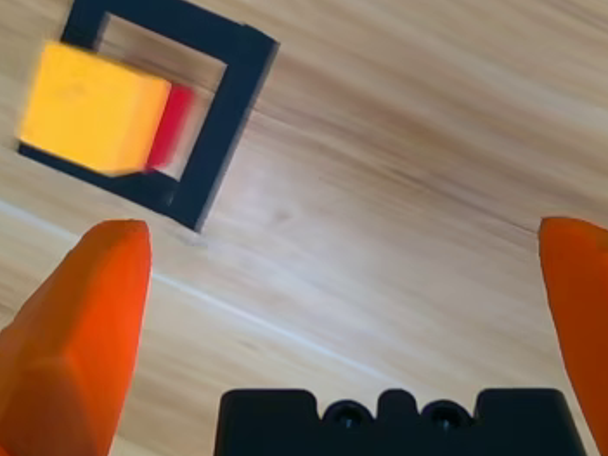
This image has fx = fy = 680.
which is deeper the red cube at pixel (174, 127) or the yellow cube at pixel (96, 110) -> the red cube
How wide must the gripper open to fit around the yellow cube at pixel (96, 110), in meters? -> 0.051m
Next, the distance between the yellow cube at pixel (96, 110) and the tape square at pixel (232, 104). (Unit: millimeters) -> 89mm
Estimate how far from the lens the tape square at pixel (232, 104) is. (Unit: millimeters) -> 332mm
